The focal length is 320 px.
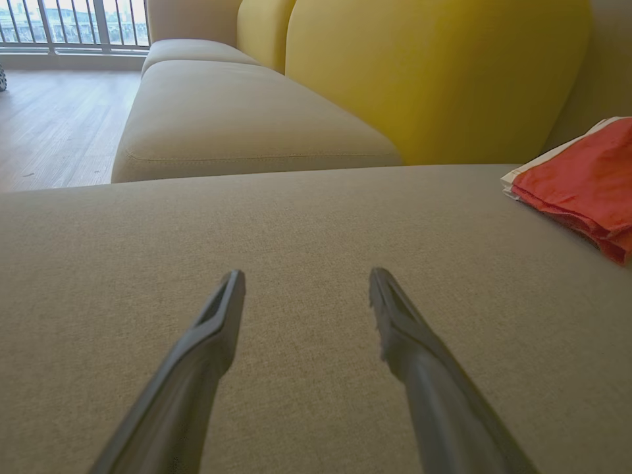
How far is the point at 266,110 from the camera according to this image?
2.349ft

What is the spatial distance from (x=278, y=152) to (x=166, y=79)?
2.081 ft

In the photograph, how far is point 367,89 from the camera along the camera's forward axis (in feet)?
2.848

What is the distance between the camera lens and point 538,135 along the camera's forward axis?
0.721m

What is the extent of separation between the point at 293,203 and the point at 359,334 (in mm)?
167

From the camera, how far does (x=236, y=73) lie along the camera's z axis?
44.15 inches

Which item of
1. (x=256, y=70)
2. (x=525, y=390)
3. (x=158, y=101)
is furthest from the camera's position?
(x=256, y=70)

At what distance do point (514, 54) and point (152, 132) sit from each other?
2.201 feet

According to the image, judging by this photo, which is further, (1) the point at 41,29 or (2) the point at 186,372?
(1) the point at 41,29

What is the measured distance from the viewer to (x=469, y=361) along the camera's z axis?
0.616 feet

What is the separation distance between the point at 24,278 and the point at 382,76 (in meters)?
0.819

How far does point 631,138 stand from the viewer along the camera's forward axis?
0.333 meters

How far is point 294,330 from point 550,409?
0.148m

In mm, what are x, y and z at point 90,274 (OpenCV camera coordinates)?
(-153, 25, 210)

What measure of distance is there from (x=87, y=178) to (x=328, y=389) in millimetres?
1331

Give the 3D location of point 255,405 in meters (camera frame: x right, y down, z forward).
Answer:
(-0.029, 0.082, 0.152)

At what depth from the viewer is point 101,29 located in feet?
9.873

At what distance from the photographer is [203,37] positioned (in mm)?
2380

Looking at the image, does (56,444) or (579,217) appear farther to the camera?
(579,217)

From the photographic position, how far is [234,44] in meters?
2.443

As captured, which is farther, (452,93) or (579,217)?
(452,93)

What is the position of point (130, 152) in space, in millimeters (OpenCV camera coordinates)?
(-309, -142, 528)

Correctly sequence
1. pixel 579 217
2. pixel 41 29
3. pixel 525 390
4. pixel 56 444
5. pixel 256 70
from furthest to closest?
pixel 41 29 > pixel 256 70 > pixel 579 217 > pixel 525 390 > pixel 56 444
